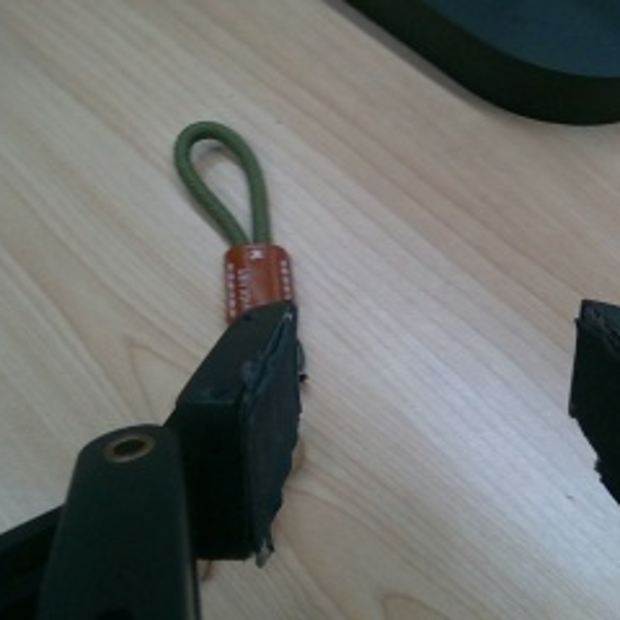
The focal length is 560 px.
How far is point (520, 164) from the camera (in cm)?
24.4
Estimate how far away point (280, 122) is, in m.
0.250
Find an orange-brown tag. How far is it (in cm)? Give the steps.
Pixel: (259, 262)
Opposite edges: (227, 284), (291, 277)
Apparent span = √((291 - 227)² + (284 - 277)²) = 64 px
Physical span ≈ 2.4 cm
Distance from the camera = focal length · physical span / apparent span = 560 · 2.4 / 64 = 21.0 cm
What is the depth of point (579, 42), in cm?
27.0
